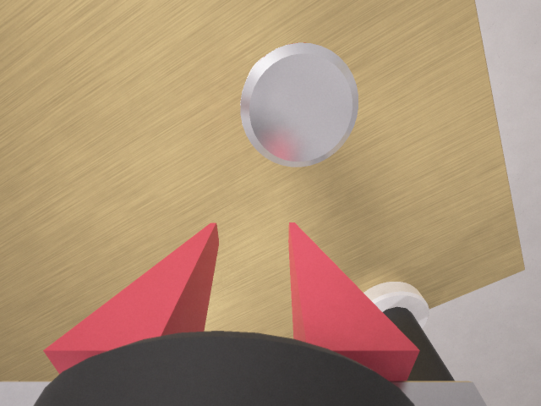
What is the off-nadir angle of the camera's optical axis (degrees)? 26 degrees
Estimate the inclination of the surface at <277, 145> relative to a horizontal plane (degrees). 0 degrees
